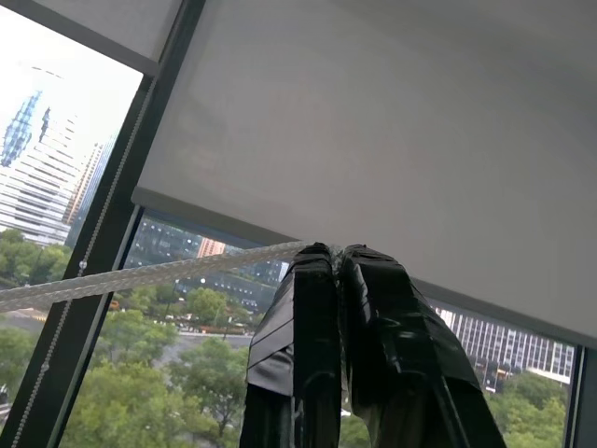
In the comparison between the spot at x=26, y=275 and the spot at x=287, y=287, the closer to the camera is the spot at x=287, y=287.
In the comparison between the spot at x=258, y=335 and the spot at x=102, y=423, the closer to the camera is the spot at x=258, y=335.
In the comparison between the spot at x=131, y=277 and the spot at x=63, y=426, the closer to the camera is the spot at x=131, y=277.
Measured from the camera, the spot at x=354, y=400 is 7 centimeters away.
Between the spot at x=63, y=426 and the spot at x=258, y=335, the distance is 67 centimeters.
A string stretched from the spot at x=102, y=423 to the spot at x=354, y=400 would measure 71 centimeters.
